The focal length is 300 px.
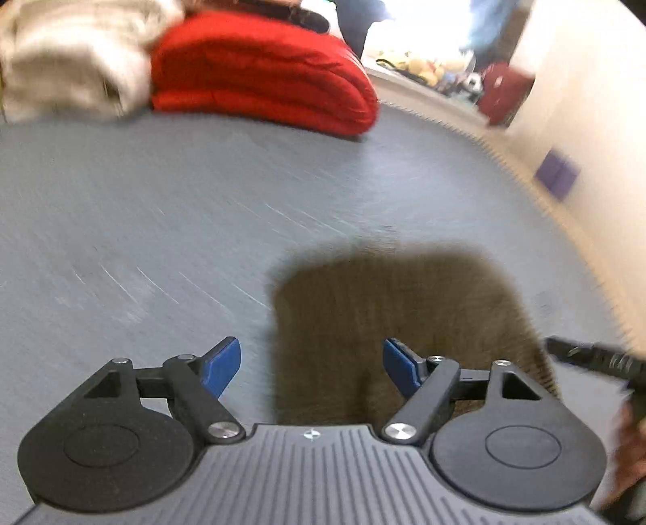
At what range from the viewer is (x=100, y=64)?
447 millimetres

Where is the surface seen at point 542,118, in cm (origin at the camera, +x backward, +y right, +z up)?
(-112.8, 121.3, 81.8)

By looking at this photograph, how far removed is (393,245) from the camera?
45.4 centimetres

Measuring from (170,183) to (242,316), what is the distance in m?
0.274

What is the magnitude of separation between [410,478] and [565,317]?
680 millimetres

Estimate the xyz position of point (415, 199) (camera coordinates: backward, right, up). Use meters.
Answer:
(-0.590, 0.201, 0.145)

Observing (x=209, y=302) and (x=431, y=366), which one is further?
(x=209, y=302)

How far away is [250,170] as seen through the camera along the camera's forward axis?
50.2 centimetres

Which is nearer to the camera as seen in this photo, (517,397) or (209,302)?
(517,397)

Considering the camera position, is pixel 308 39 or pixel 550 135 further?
pixel 550 135

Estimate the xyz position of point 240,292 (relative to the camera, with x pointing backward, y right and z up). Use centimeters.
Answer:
(-32.8, -8.8, -2.7)

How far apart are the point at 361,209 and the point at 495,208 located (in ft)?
1.520

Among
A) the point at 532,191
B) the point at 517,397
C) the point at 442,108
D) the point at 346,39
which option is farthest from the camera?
the point at 442,108

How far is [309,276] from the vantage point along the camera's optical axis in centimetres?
36.0

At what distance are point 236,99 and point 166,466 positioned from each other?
0.779m

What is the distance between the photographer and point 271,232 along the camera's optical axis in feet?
1.335

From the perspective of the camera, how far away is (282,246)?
0.394 m

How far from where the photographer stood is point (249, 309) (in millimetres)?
317

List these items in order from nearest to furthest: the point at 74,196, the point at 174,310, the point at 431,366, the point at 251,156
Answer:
the point at 431,366 < the point at 174,310 < the point at 74,196 < the point at 251,156

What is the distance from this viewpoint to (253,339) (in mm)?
294

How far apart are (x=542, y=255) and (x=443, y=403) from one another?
2.591 feet

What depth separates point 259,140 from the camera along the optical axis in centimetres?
59.4

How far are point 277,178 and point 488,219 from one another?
51.0 cm
